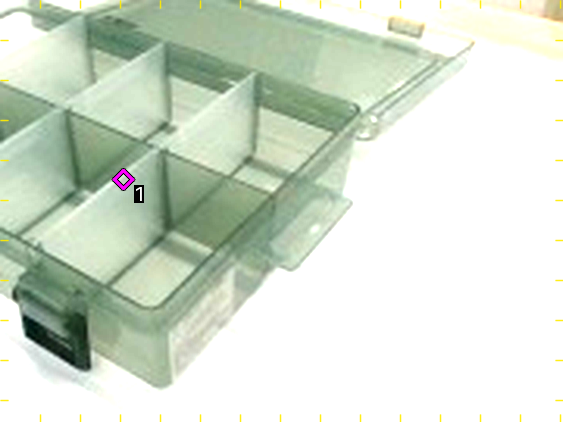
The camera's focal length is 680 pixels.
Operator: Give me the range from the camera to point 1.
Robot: 23.2cm.
